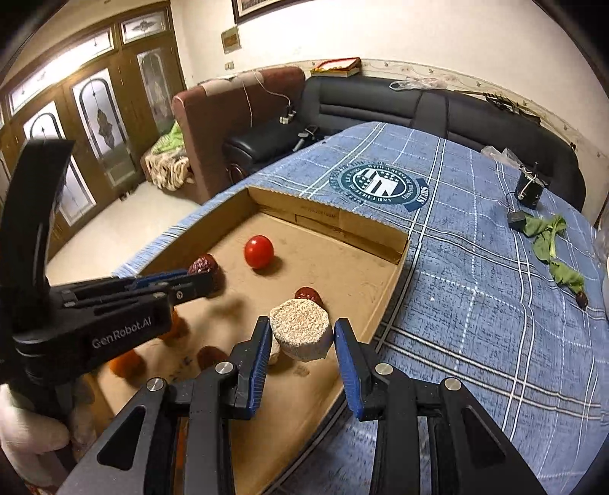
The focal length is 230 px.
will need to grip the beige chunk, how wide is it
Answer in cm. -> 2.9 cm
